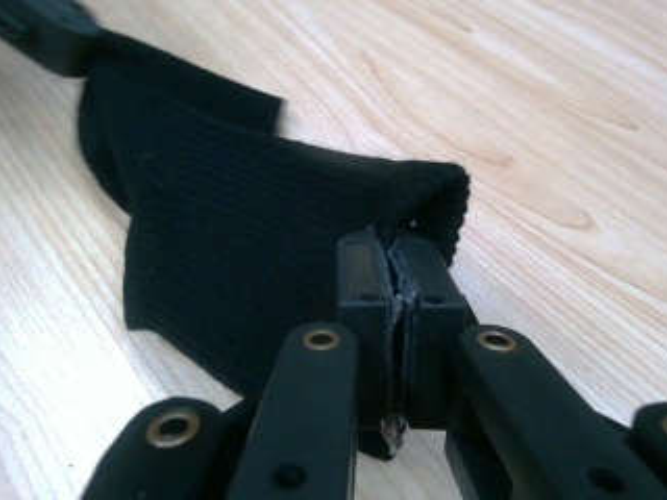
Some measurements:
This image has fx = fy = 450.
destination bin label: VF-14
[request] Let me know how far beyond the point at [515, 386] the point at [234, 319] sits along the viewing direction. [meters] A rough figure will do. Digits only.
[reply] 0.07
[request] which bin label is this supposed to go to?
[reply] it should go to the bin labeled VF-14.
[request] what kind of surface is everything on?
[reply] light surface with wood grain
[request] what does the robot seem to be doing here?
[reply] handling a piece of fabric
[request] Estimate the camera's range to the ribbed cuff at [417, 196]. [meters] A rough figure will do. Digits only.
[reply] 0.12
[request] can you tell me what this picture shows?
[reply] a black gripper is pinching the edge of a dark ribbed piece of fabric, with another dark object at the fabric's far end.
